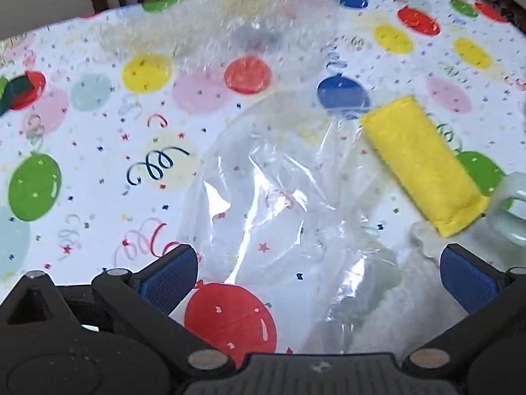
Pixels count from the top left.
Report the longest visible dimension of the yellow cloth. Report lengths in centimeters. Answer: 8.7 centimetres
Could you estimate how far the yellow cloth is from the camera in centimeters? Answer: 22.1 centimetres
